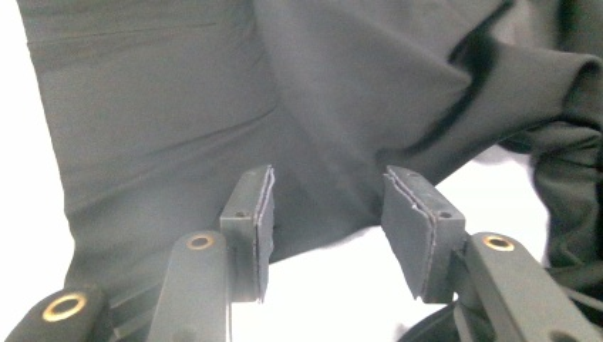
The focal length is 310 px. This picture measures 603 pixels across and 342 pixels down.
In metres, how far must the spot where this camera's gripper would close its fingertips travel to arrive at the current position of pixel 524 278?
0.065

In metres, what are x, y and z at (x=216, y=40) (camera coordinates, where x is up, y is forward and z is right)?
(0.072, 0.172, -0.047)

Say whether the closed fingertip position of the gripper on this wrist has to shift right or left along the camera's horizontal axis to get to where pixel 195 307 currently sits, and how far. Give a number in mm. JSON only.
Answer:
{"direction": "left", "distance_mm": 27}

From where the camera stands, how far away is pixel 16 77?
15.0 cm

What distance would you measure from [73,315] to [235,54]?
14.8 centimetres

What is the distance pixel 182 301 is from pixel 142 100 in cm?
13.6

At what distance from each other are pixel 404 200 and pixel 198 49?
14.2 centimetres

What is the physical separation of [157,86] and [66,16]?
2.61 inches

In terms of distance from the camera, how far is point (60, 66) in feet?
0.533

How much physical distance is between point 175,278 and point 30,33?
0.184 m

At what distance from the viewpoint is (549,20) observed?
0.603ft

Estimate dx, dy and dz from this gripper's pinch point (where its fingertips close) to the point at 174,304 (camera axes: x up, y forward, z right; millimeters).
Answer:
(-16, -59, -31)

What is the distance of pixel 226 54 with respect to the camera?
0.557 ft

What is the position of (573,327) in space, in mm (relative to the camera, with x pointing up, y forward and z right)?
(-24, 48, 43)

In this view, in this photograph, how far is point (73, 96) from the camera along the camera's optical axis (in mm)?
157

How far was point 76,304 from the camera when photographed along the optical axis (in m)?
0.054

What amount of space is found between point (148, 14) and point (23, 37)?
0.063 metres

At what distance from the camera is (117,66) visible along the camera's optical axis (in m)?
0.164

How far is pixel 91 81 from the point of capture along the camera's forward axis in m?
0.161

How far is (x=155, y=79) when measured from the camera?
6.42 inches

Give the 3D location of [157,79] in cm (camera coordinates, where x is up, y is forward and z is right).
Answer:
(4.9, 16.3, -7.6)
